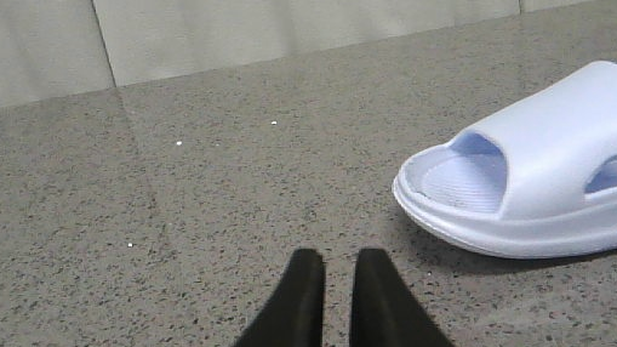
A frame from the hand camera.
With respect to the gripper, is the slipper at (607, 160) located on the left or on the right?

From what I can see, right.

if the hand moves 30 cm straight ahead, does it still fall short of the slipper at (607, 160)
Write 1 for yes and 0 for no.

0

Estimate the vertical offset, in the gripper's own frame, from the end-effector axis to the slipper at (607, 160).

Shift 2.8 cm down.

